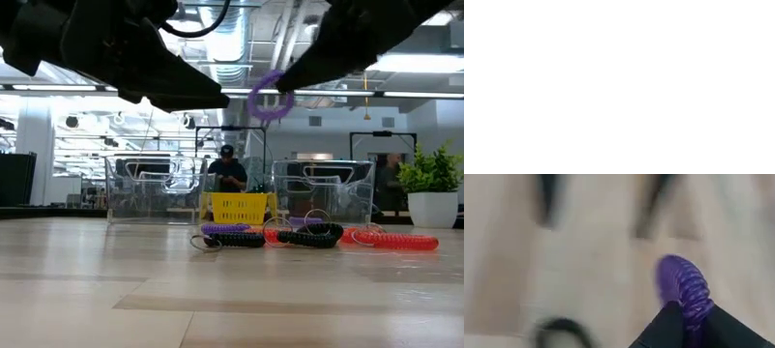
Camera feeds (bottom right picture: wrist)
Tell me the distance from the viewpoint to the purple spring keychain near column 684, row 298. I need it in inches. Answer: 4.0 in
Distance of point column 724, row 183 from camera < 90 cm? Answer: yes
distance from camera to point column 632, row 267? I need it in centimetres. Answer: 30.0 cm
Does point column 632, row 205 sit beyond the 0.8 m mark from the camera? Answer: no
